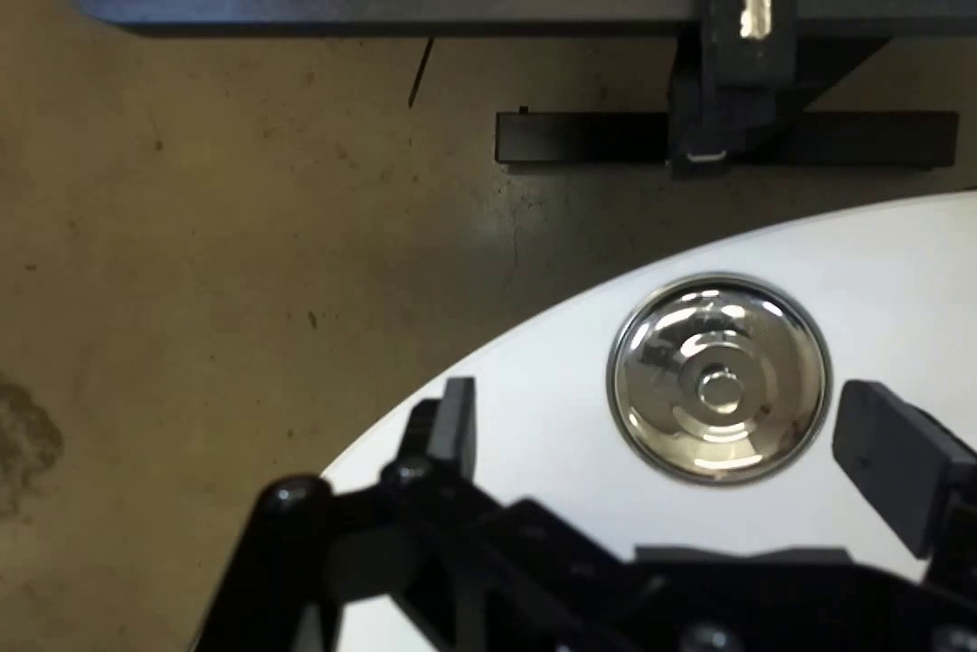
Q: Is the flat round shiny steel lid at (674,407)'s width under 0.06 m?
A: No.
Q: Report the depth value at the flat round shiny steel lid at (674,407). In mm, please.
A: 285
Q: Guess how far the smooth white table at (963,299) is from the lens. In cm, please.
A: 27
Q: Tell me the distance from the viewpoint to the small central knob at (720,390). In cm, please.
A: 28
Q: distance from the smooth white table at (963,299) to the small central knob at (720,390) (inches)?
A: 4
